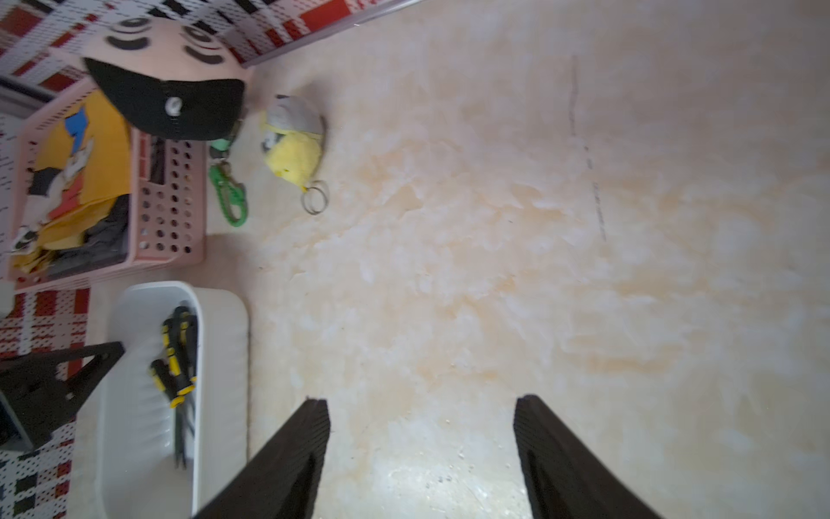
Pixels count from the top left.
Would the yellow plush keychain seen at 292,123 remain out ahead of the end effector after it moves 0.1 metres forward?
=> Yes.
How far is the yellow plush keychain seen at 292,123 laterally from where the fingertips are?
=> Around 125 millimetres left.
